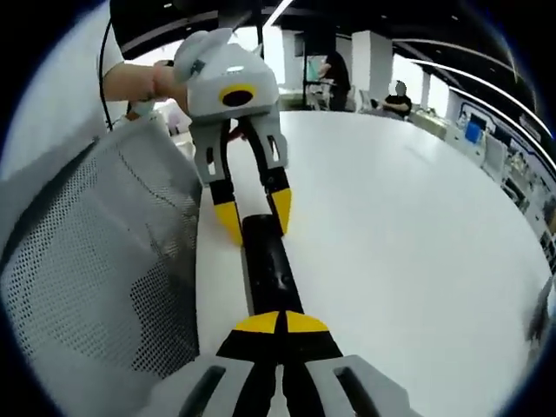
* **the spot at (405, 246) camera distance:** 7.2 inches
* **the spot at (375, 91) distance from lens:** 92.4 inches
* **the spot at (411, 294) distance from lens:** 5.5 inches
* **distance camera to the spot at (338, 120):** 24.2 inches
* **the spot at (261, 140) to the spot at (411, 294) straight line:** 8.6 inches
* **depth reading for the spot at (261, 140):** 6.6 inches
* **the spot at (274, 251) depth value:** 6.8 inches
